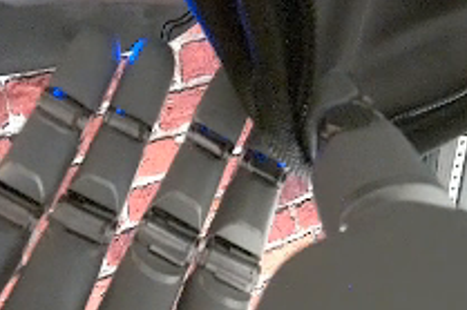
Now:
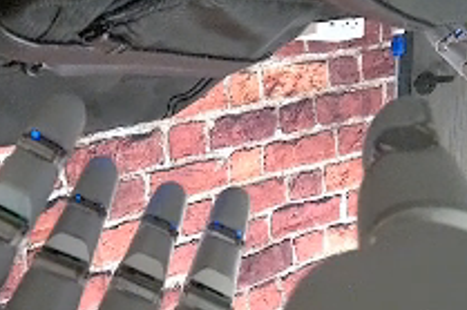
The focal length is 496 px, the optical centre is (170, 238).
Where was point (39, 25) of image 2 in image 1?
out of view
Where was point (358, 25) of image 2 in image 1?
out of view
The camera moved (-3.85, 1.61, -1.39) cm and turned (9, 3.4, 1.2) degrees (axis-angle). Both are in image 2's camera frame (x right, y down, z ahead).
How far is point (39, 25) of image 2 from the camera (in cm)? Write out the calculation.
Same point in image 1: out of view, so can't triangulate
Depth ≈ 23.0 cm
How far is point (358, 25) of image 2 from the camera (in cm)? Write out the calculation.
Same point in image 1: out of view, so can't triangulate
Depth ≈ 103.9 cm
